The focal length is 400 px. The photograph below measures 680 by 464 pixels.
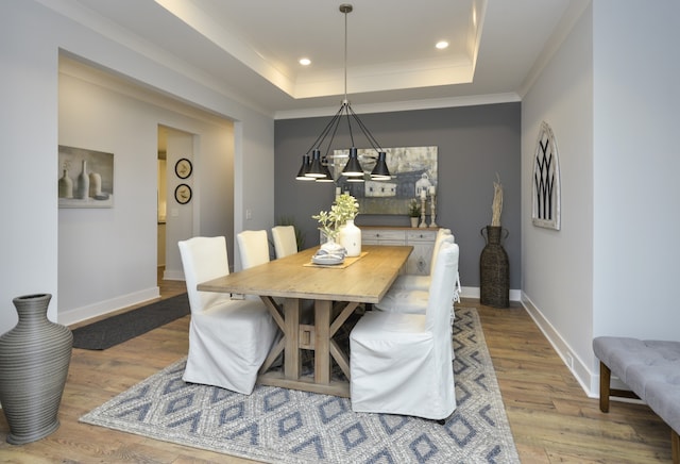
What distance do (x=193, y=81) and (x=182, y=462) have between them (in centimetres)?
352

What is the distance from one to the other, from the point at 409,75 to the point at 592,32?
2.41 metres

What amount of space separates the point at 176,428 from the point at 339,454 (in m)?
0.86

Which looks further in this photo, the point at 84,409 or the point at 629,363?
the point at 84,409

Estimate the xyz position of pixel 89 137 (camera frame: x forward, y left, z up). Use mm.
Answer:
(4168, 2638, 991)

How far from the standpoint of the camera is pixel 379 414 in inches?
85.4

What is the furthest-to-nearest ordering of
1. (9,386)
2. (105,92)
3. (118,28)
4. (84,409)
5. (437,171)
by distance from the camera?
(437,171)
(105,92)
(118,28)
(84,409)
(9,386)

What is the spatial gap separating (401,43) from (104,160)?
3.41 m

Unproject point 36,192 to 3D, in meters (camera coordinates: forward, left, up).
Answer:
(2.46, 1.89, 0.25)

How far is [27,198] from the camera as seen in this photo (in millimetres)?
2412

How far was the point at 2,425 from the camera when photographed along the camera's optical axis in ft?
6.88

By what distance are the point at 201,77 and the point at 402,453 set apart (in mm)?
3890

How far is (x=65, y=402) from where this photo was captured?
2307 millimetres

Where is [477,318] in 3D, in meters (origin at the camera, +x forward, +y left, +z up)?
(4.11, -1.43, -0.90)

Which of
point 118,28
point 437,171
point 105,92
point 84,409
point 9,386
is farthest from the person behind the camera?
point 437,171

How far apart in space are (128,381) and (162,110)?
377 cm

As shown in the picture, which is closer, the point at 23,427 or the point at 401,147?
the point at 23,427

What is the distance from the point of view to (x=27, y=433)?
6.31 feet

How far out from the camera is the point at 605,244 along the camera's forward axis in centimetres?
238

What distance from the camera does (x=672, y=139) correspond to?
229cm

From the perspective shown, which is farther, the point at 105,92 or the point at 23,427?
the point at 105,92

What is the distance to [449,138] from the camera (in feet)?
16.9

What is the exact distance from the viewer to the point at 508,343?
3.38 meters
